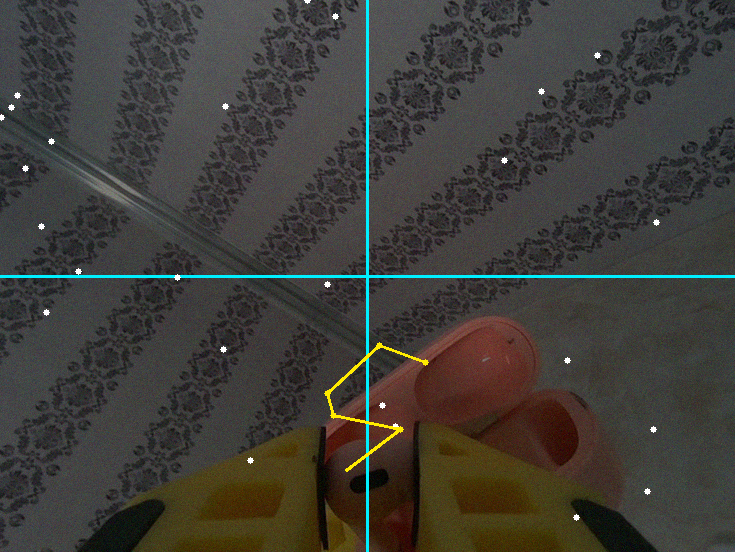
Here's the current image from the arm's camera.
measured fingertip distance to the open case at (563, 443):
4.1 cm
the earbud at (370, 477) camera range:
8.1 cm
